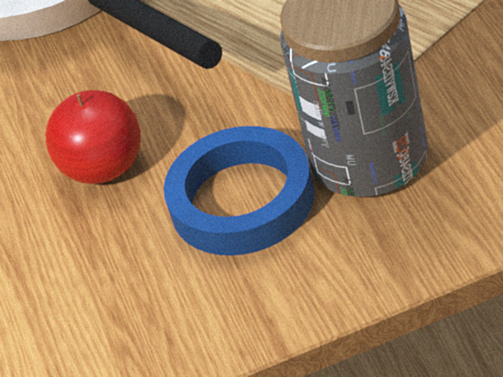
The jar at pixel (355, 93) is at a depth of 1.18 m.
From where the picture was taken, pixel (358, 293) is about 1.20 m away.
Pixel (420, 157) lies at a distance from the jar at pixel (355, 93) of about 0.10 m.
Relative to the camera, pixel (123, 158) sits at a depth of 1.29 m.
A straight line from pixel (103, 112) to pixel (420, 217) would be 0.24 m long.
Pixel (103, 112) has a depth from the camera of 1.28 m.
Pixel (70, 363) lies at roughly 1.20 m from the camera.
